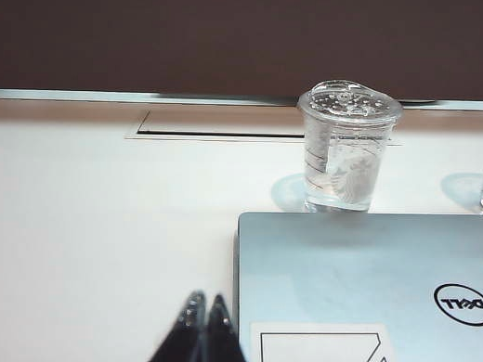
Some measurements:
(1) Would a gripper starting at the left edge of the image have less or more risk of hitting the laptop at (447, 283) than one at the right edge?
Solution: Less
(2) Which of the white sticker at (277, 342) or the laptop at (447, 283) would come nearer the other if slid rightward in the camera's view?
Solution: The white sticker
